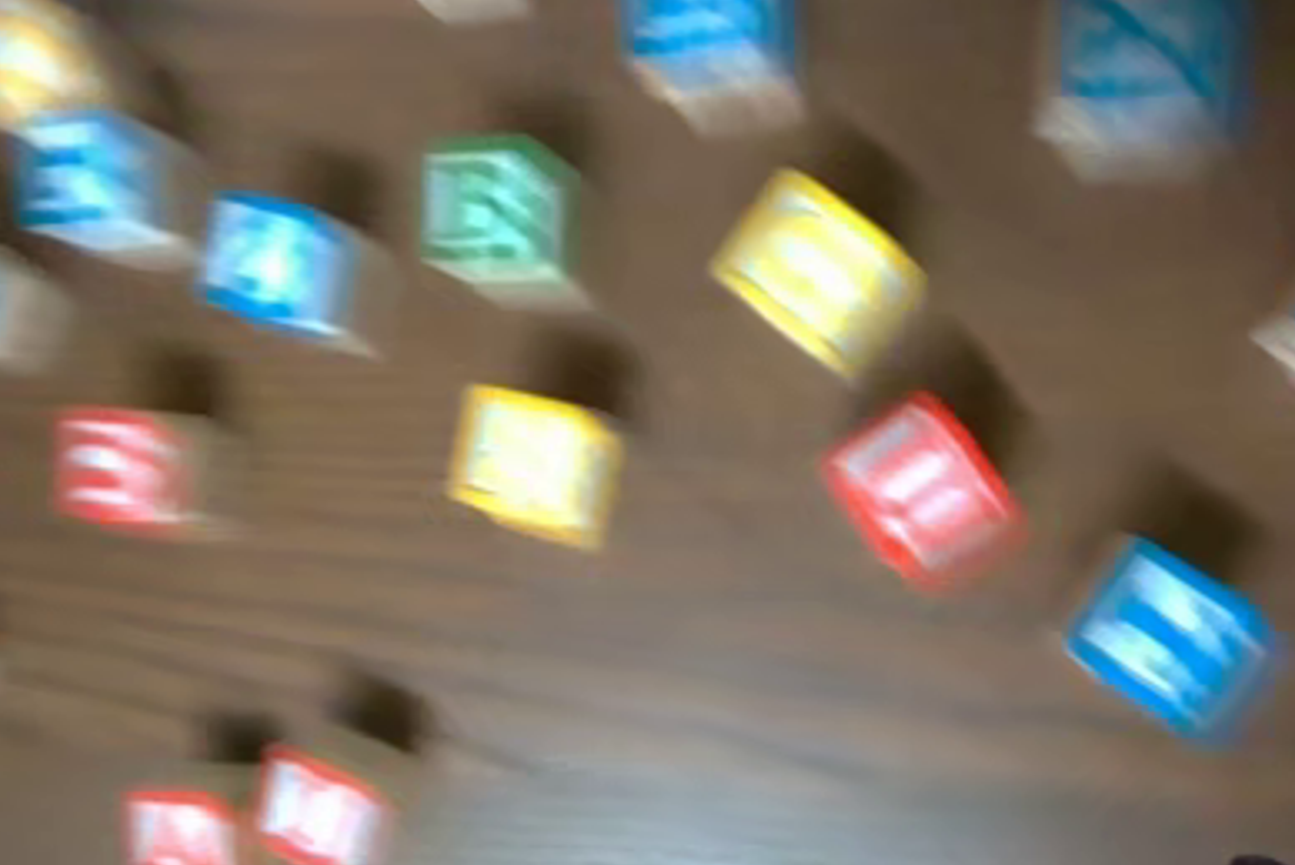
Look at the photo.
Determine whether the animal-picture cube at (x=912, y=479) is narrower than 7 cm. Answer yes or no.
yes

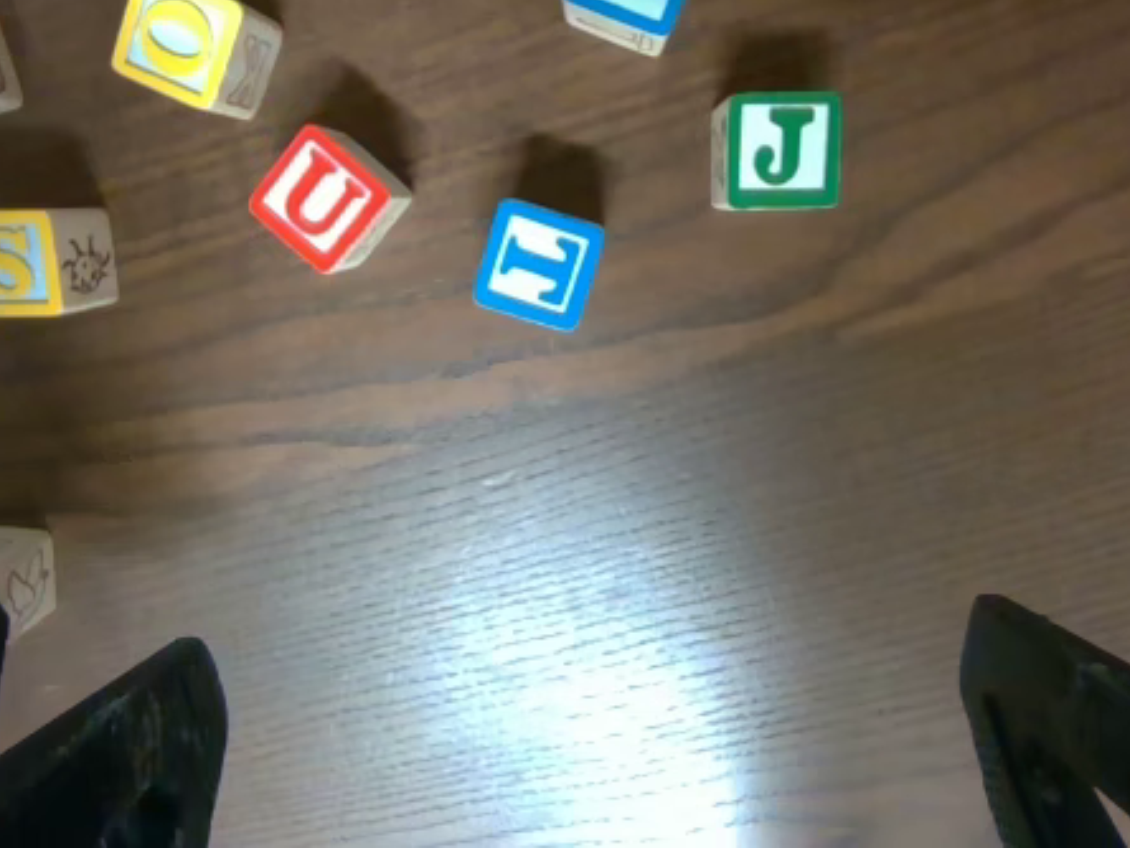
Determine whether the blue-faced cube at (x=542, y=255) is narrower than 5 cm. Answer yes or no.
yes

